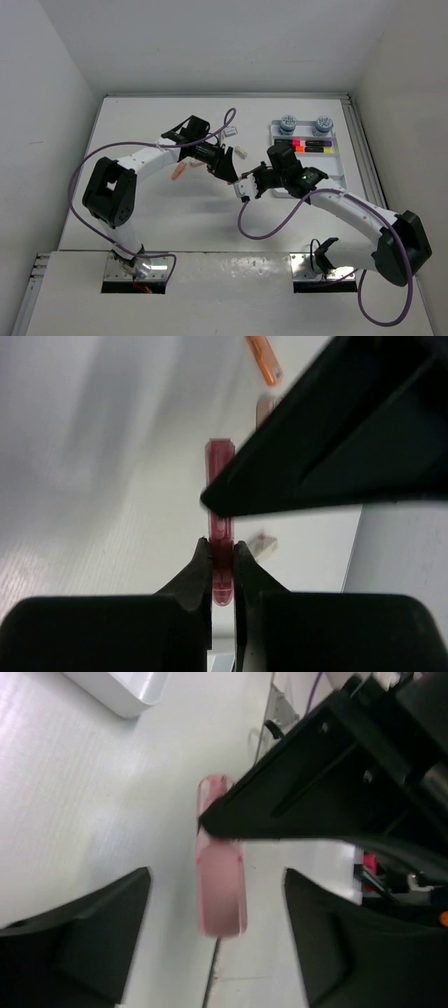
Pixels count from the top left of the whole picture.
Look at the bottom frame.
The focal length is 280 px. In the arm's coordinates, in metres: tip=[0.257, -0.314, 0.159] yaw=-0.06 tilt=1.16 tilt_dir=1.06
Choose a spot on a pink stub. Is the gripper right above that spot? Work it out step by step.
Pink stub: at (220, 895)
Spot straight below the gripper: (102, 872)
Gap right in the image ≈ -0.012 m (as if seen from straight overhead; perspective puts the point's pixel right of the landing spot)
Gap up in the image ≈ -0.009 m
Image right, in the arm's axes = (cos(yaw), sin(yaw)) = (cos(-0.06), sin(-0.06)) = (0.998, -0.060)
Image up, in the arm's axes = (-sin(yaw), cos(yaw)) = (0.060, 0.998)
Move = gap right · image right + gap up · image up = -0.012 · (0.998, -0.060) + (-0.009) · (0.060, 0.998) = (-0.013, -0.008) m
Target = tip + move = (0.257, -0.314) + (-0.013, -0.008) = (0.244, -0.322) m
Length of the move = √((-0.013)² + (-0.008)²) = 0.015 m
Lined up (within 0.02 m)? 0.015 < 0.02, so yes
